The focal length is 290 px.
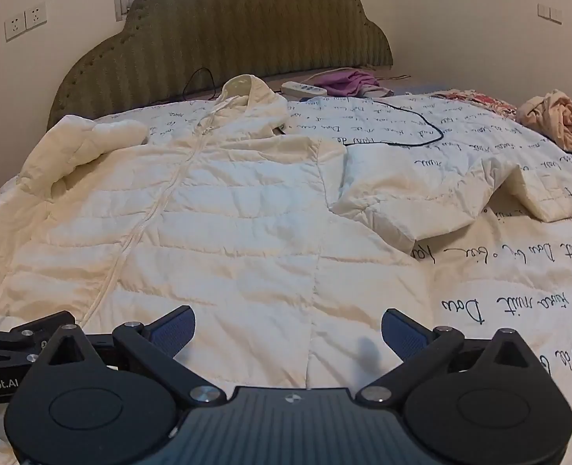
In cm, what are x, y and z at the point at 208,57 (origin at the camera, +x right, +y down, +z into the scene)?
(-33.5, -75.6, 106.8)

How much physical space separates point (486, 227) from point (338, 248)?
0.19 m

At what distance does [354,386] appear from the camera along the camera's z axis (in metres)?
0.16

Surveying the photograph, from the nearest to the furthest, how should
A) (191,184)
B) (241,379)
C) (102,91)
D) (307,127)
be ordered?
(241,379) → (191,184) → (307,127) → (102,91)

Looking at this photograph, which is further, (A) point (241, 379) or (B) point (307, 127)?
(B) point (307, 127)

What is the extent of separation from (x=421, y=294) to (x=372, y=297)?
0.139 feet

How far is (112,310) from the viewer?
0.693 ft

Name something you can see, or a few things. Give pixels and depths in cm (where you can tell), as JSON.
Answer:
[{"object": "black cable", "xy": [442, 134]}, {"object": "purple garment", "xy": [346, 81], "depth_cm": 95.6}, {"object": "bed cover", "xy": [511, 276], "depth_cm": 22.1}, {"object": "white power strip", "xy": [303, 90], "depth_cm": 92.6}, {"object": "jacket", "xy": [225, 229], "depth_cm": 29.2}, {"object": "green headboard", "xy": [237, 33], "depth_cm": 108.6}]

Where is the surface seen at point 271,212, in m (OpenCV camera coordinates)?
(-0.015, -0.021, 0.310)

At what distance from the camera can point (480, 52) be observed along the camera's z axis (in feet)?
4.36

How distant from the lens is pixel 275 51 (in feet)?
4.14

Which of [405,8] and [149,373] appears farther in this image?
[405,8]

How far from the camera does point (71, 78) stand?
2.417 feet

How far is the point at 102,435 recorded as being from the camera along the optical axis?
1.44 inches

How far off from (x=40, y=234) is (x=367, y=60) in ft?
6.67

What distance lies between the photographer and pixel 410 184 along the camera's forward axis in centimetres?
31.6

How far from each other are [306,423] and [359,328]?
0.524 ft

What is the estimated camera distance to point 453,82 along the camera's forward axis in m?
1.62
